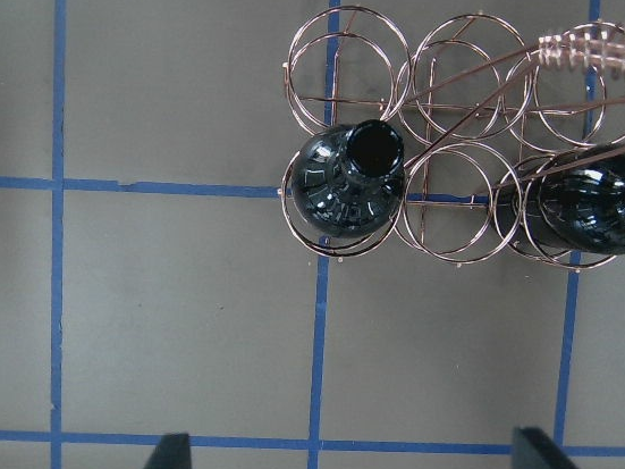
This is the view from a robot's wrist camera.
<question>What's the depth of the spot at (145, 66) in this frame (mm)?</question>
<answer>about 471mm</answer>
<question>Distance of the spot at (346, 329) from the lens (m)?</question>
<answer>about 0.493m</answer>
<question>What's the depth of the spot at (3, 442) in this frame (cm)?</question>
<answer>about 49.2cm</answer>
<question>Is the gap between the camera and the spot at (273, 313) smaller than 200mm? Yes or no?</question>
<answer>no</answer>
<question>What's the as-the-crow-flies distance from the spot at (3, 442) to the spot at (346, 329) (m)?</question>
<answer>about 0.342m</answer>
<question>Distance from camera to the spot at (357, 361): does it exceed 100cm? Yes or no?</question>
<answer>no</answer>
